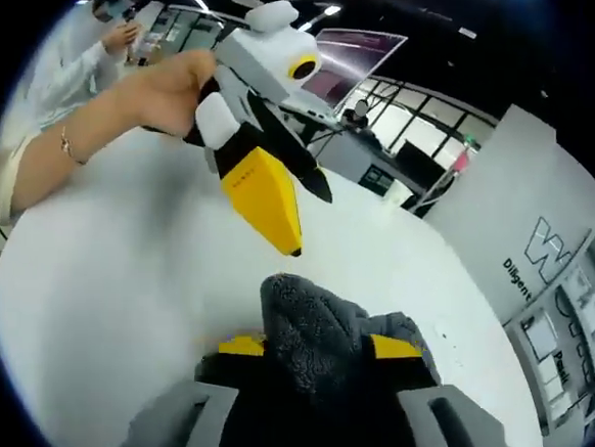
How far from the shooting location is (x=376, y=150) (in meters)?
2.252

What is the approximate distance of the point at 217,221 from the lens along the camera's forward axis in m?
0.229

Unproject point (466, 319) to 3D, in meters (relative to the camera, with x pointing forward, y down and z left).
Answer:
(0.359, 0.224, -0.400)

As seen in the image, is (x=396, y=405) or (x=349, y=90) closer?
(x=396, y=405)

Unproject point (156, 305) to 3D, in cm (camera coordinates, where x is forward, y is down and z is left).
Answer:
(12.8, 5.8, 10.7)

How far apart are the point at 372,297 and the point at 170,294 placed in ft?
0.773

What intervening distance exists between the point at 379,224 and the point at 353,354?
436 millimetres

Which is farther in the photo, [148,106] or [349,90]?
[349,90]

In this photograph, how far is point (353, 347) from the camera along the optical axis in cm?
8.1

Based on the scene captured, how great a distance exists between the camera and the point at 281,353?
0.078 metres

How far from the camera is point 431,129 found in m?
3.219

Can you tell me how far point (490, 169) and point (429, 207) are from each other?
0.976m

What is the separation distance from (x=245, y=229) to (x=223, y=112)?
15.9cm

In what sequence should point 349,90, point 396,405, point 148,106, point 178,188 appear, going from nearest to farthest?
point 396,405 → point 148,106 → point 178,188 → point 349,90

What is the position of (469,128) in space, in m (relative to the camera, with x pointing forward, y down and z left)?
(2.511, -1.679, -2.831)

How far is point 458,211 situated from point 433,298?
239.3cm

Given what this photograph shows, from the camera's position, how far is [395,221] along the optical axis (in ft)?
1.865

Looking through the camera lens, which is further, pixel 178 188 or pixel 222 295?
pixel 178 188

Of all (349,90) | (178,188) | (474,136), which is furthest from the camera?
(474,136)

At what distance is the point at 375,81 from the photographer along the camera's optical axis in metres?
4.739

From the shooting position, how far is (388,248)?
1.328 ft

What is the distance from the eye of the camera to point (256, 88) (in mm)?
146

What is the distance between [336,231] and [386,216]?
27.9 centimetres
